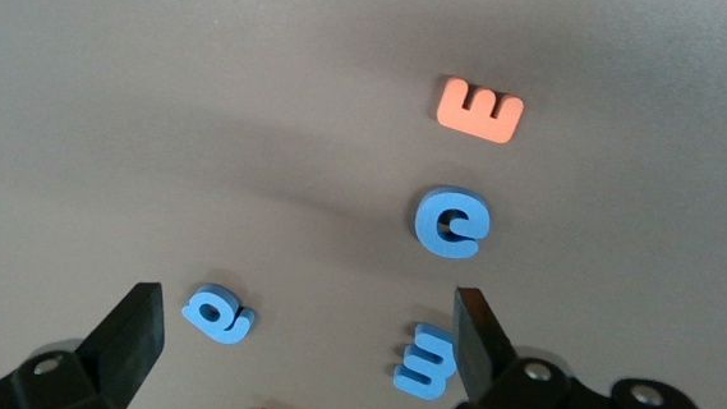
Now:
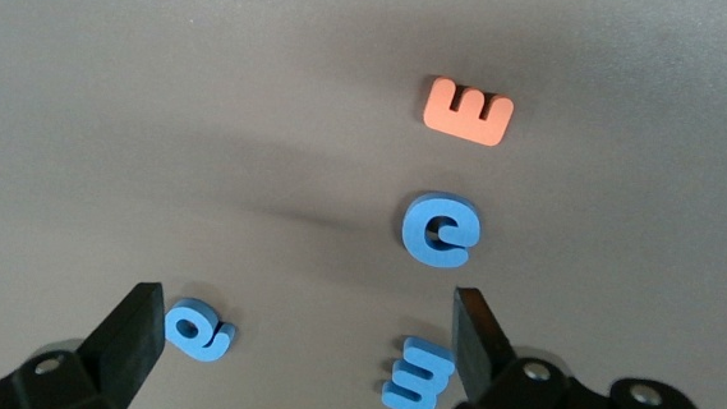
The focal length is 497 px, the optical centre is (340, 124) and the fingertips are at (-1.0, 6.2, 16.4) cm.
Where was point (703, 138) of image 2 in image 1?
[707, 137]
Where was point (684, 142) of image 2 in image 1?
[688, 141]
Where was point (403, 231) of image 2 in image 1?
[416, 223]
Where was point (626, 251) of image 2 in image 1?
[631, 245]
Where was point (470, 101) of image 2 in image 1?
[482, 100]
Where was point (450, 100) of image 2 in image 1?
[462, 99]
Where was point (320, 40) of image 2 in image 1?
[338, 40]
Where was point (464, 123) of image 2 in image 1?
[476, 121]
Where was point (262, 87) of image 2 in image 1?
[283, 85]
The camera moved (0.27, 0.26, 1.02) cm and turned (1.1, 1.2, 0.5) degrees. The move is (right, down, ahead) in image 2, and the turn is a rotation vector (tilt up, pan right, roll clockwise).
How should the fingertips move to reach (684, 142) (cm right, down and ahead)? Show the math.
Same point in image 1: (688, 141)
Lens distortion: small
With the camera's turn undone = (688, 141) rotated by (-1.1, -1.2, -0.5) degrees = (673, 147)
Disparity in x = 673 - 684 = -11 px
Pixels from centre = 673 - 340 = 333 px
Depth = (focal length · move right - pixels from centre · move ahead) / disparity = (497 · 0.27 - 333 · 1.02) / (-11) = (134.19 - 339.66) / (-11) = -205.47 / (-11) = 18.7 cm
Right of the camera ≈ 13.1 cm
Down from the camera ≈ 0.7 cm
From the fingertips = (right, down, depth) - fingertips = (13.1, 0.7, 18.7) - (-1.0, 6.2, 16.4) = (14.1, -5.5, 2.3) cm
Between the fingers? no
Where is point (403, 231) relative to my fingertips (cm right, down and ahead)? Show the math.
Same point in image 1: (416, 223)
Lens distortion: small
With the camera's turn undone = (416, 223) rotated by (-1.1, -1.2, -0.5) degrees = (407, 232)
Disparity in x = 407 - 403 = 4 px, too small to triangulate
Depth ≈ 20.9 cm
Right of the camera = (x - centre x) · depth / focal length = (403 - 340) · 20.9 / 497 = 2.6 cm
Down from the camera = (y - centre y) · depth / focal length = (231 - 124) · 20.9 / 497 = 4.5 cm
From the fingertips = (right, down, depth) - fingertips = (2.6, 4.5, 20.9) - (-1.0, 6.2, 16.4) = (3.6, -1.7, 4.5) cm
Between the fingers? no
